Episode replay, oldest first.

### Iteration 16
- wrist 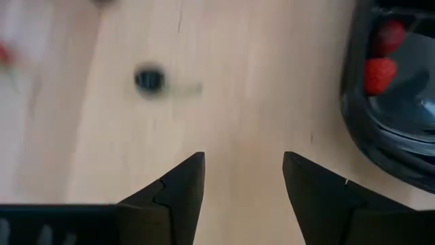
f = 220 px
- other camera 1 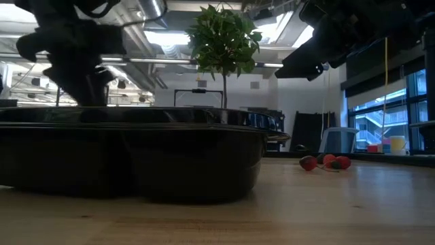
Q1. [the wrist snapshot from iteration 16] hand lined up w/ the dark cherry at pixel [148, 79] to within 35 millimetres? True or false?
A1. false


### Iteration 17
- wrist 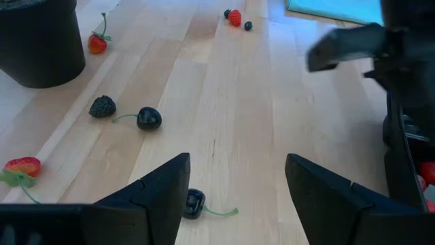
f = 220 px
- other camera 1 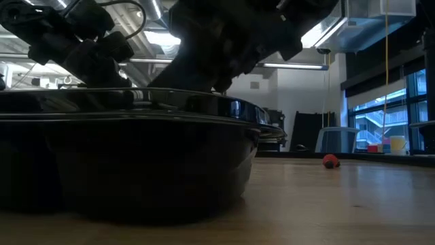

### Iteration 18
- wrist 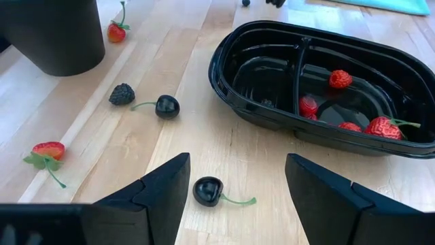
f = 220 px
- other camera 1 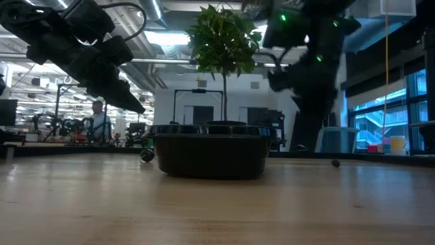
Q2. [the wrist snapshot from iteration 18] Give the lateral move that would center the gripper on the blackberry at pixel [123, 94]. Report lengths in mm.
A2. left by 115

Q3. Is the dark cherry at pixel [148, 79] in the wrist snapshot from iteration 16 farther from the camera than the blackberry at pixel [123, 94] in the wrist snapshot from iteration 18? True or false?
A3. false

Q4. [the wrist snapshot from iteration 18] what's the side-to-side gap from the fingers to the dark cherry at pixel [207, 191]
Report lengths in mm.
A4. left by 20

